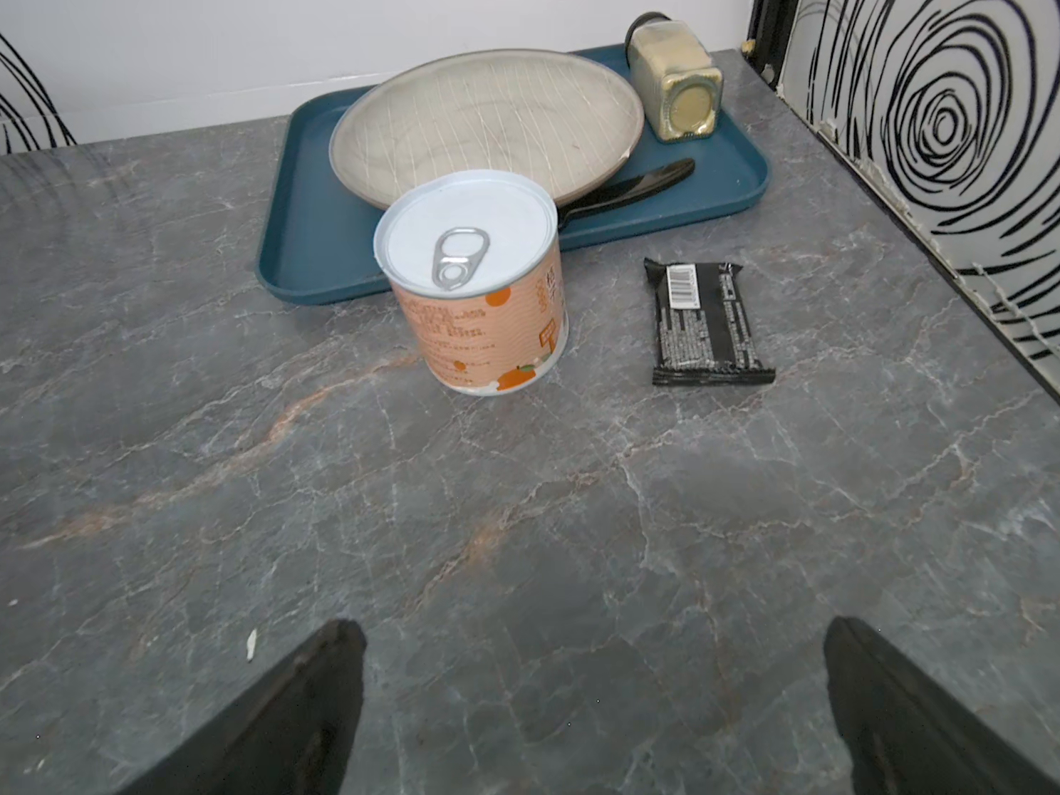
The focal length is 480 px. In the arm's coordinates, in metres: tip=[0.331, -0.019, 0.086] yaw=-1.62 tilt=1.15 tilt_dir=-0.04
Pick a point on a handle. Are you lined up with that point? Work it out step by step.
Handle: at (622, 192)
Going straight down, the gripper lands at: (601, 702)
Offset right in the image ~ 0.012 m
Offset up in the image ~ 0.247 m
Image right, in the arm's axes = (cos(yaw), sin(yaw)) = (cos(-1.62), sin(-1.62)) = (-0.049, -0.999)
Image up, in the arm's axes = (-sin(yaw), cos(yaw)) = (0.999, -0.049)
Move = offset right * image right + offset up * image up = 0.012 * (-0.049, -0.999) + 0.247 * (0.999, -0.049) = (0.246, -0.024) m
Goal = tip + move = (0.331, -0.019) + (0.246, -0.024) = (0.577, -0.043) m
Length of the move = sqrt(0.246**2 + (-0.024)**2) = 0.247 m
Lined up (within 0.02 m)? 0.247 >= 0.02, so no
